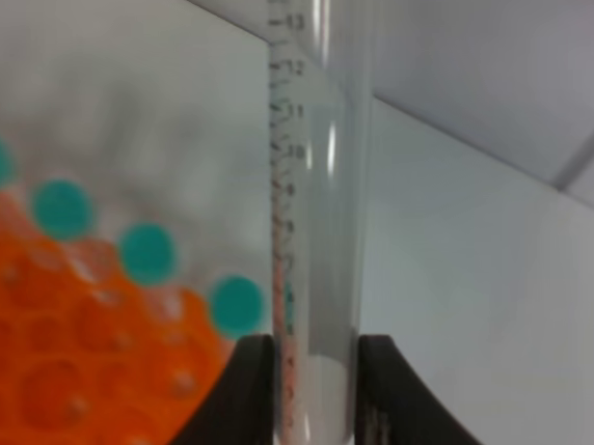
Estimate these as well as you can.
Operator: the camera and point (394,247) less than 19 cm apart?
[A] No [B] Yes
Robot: [A]
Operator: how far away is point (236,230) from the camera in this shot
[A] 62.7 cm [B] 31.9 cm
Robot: [B]
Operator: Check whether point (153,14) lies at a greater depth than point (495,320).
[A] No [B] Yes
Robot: [B]
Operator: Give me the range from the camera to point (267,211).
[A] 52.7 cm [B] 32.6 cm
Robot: [B]
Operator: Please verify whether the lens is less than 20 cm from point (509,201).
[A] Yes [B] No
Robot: [B]
